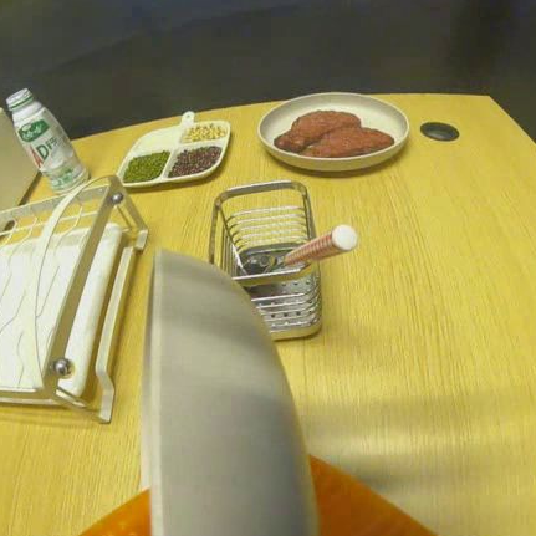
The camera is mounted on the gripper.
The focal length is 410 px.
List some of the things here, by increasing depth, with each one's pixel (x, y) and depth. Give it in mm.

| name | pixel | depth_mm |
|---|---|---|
| white plastic bottle | [39, 131] | 447 |
| brown sweet potato | [347, 141] | 459 |
| brown sweet potato | [307, 128] | 496 |
| white divided plate | [377, 113] | 501 |

